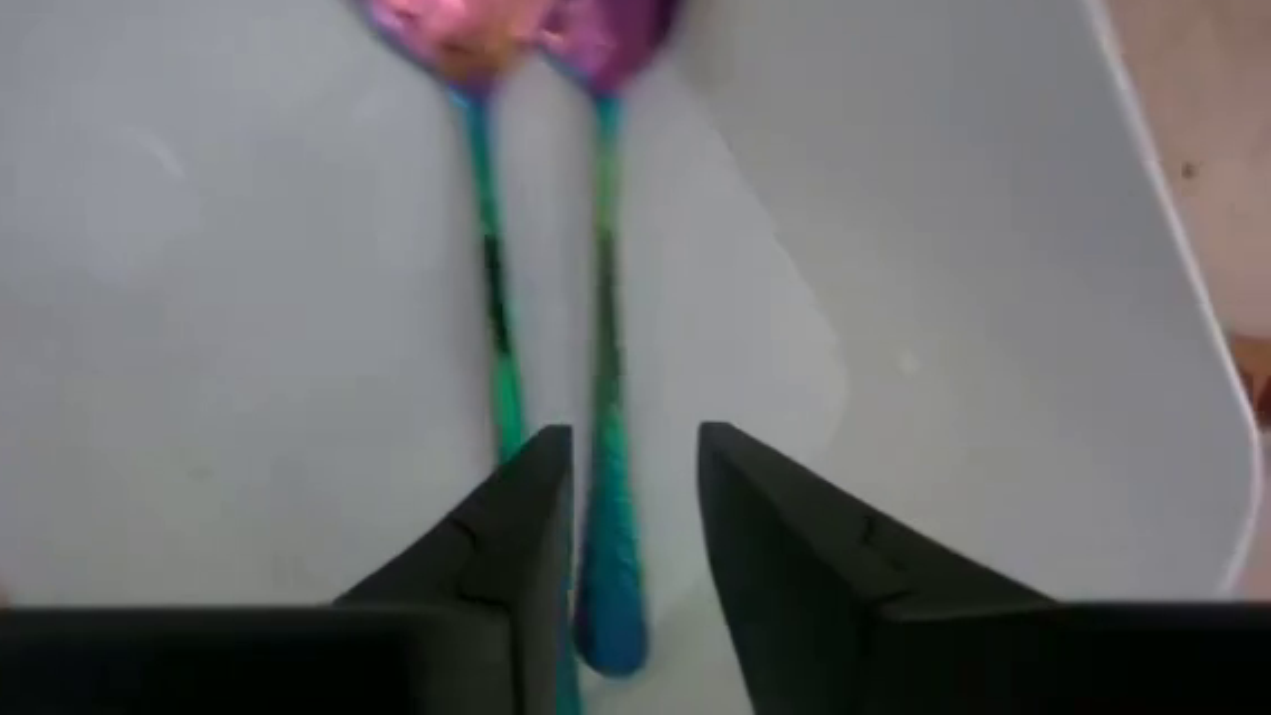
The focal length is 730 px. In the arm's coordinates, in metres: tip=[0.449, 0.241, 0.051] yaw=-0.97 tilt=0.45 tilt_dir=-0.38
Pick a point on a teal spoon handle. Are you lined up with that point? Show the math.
Teal spoon handle: pixel (617, 604)
Spot straight below the gripper: (533, 393)
Error right in the image ≈ 0.020 m
Error up in the image ≈ -0.049 m
Image right, in the arm's axes = (cos(yaw), sin(yaw)) = (cos(-0.97), sin(-0.97)) = (0.565, -0.825)
Image up, in the arm's axes = (-sin(yaw), cos(yaw)) = (0.825, 0.565)
Move = error right * image right + error up * image up = 0.020 * (0.565, -0.825) + (-0.049) * (0.825, 0.565) = (-0.029, -0.044) m
Target = tip + move = (0.449, 0.241) + (-0.029, -0.044) = (0.420, 0.197) m
Distance to move = sqrt((-0.029)^2 + (-0.044)^2) = 0.053 m
Lined up (within 0.02 m)? 0.053 >= 0.02, so no
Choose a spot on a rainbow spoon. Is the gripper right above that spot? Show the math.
Rainbow spoon: pixel (608, 25)
Spot straight below the gripper: (533, 393)
Error right in the image ≈ 0.009 m
Error up in the image ≈ 0.070 m
Image right, in the arm's axes = (cos(yaw), sin(yaw)) = (cos(-0.97), sin(-0.97)) = (0.565, -0.825)
Image up, in the arm's axes = (-sin(yaw), cos(yaw)) = (0.825, 0.565)
Move = error right * image right + error up * image up = 0.009 * (0.565, -0.825) + 0.070 * (0.825, 0.565) = (0.063, 0.032) m
Target = tip + move = (0.449, 0.241) + (0.063, 0.032) = (0.512, 0.273) m
Distance to move = sqrt(0.063^2 + 0.032^2) = 0.071 m
Lined up (within 0.02 m)? 0.071 >= 0.02, so no
